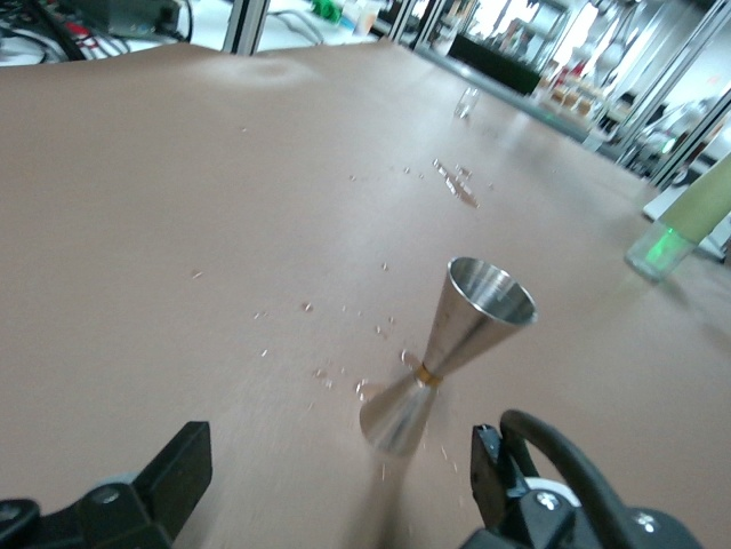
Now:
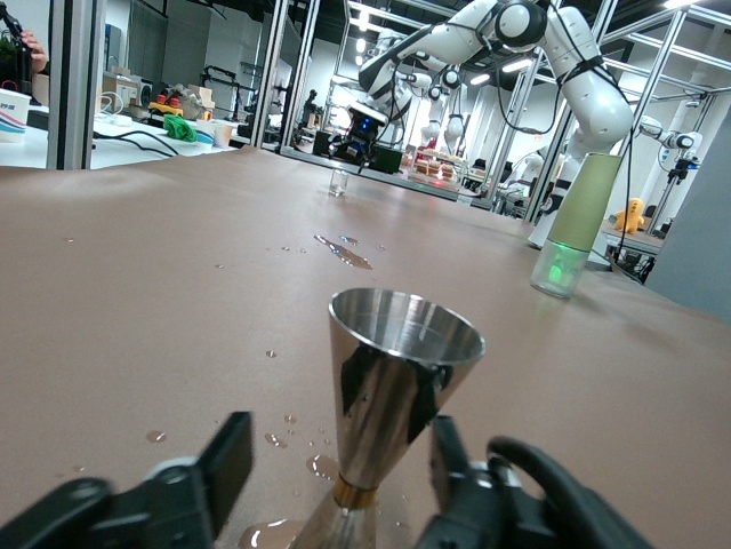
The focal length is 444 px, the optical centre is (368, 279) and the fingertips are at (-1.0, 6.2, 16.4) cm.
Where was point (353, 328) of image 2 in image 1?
[457, 282]
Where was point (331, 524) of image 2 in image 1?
[409, 390]
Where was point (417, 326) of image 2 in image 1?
[499, 291]
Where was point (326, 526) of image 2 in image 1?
[406, 390]
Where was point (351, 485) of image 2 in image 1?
[427, 371]
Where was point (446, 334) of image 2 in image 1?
[515, 301]
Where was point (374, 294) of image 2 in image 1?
[477, 263]
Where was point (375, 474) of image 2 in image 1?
[445, 370]
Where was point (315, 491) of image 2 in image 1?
[400, 371]
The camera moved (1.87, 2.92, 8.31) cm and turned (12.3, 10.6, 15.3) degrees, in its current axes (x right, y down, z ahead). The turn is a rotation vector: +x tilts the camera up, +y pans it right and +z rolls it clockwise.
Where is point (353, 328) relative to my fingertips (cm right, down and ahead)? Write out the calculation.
In image 1: (457, 282)
Lens distortion: small
With the camera's turn undone = (457, 282) rotated by (-12.3, -10.6, -15.3) degrees = (386, 364)
Shift in y = 364 - 328 = 36 px
Pixels from centre = 364 - 279 = 85 px
Depth = (focal length * move down - pixels from centre * move ahead) / shift = (444 * 2.92 - 85 * 8.31) / 36 = (1296.48 - 706.35) / 36 = 590.13 / 36 = 16.4 cm
Right of the camera = (x - centre x) * depth / focal length = (353 - 368) * 16.4 / 444 = -0.6 cm
Down from the camera = (y - centre y) * depth / focal length = (328 - 279) * 16.4 / 444 = 1.8 cm
From the fingertips = (right, down, depth) - fingertips = (-0.6, 1.8, 16.4) - (-1.0, 6.2, 16.4) = (0.4, -4.4, 0.0) cm
Between the fingers? no
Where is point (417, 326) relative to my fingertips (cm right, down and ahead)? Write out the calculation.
In image 1: (499, 291)
Lens distortion: small
With the camera's turn undone = (499, 291) rotated by (-12.3, -10.6, -15.3) degrees = (427, 361)
Shift in y = 361 - 326 = 35 px
Pixels from centre = 361 - 279 = 82 px
Depth = (focal length * move down - pixels from centre * move ahead) / shift = (444 * 2.92 - 82 * 8.31) / 35 = (1296.48 - 681.42) / 35 = 615.06 / 35 = 17.6 cm
Right of the camera = (x - centre x) * depth / focal length = (417 - 368) * 17.6 / 444 = 1.9 cm
Down from the camera = (y - centre y) * depth / focal length = (326 - 279) * 17.6 / 444 = 1.9 cm
From the fingertips = (right, down, depth) - fingertips = (1.9, 1.9, 17.6) - (-1.0, 6.2, 16.4) = (2.9, -4.3, 1.2) cm
Between the fingers? no
